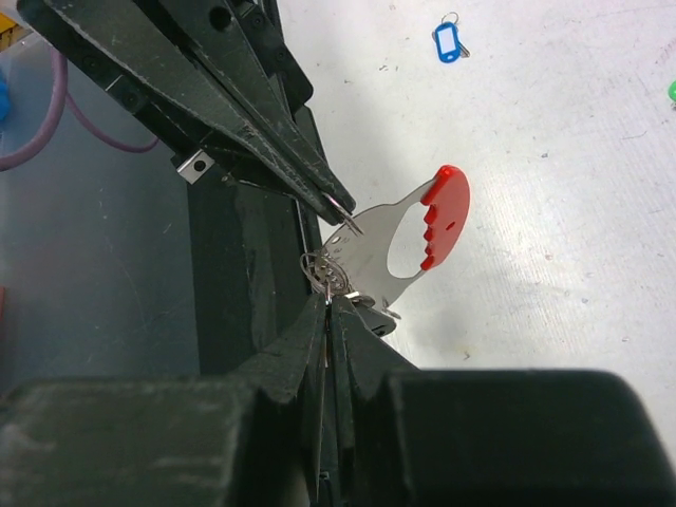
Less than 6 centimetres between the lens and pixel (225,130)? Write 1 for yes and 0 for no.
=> 0
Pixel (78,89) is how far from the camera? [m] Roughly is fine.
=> about 0.66 metres
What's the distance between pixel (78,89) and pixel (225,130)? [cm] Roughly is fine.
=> about 67 centimetres
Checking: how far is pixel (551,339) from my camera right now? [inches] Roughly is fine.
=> about 13 inches
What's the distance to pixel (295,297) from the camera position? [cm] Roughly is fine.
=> about 42 centimetres
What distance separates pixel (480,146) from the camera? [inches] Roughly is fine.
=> about 15 inches
